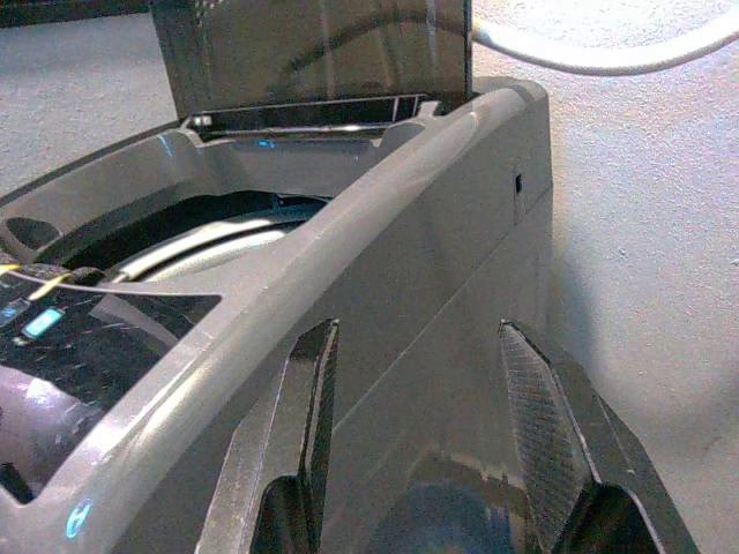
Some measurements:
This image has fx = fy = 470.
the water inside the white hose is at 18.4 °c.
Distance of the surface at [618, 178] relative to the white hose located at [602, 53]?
The surface at [618, 178] lies at a distance from the white hose located at [602, 53] of about 187 mm.

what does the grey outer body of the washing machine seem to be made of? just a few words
painted metal or plastic

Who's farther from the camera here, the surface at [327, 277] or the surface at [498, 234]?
Depth comparison of the surface at [327, 277] and the surface at [498, 234]: the farther is the surface at [498, 234].

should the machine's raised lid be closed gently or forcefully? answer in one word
gently

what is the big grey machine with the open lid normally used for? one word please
laundry

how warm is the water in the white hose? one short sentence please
the water in the white hose is at 18.4 °c.

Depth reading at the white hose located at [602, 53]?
The camera sees the white hose located at [602, 53] at a depth of 376 mm.

